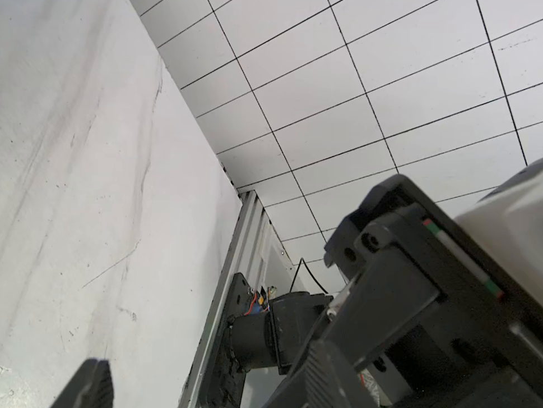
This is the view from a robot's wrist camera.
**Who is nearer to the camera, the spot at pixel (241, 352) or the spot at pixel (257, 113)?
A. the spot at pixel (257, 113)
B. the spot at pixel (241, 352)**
B

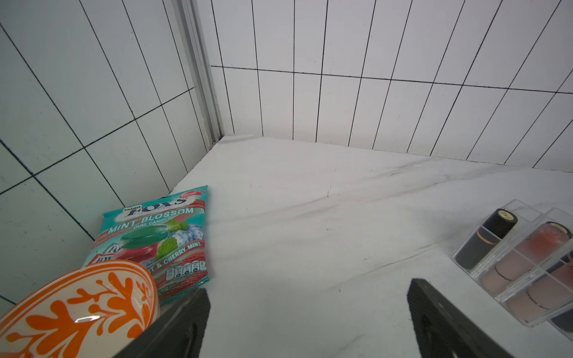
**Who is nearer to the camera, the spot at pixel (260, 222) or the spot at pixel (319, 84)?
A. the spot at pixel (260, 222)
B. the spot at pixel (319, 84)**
A

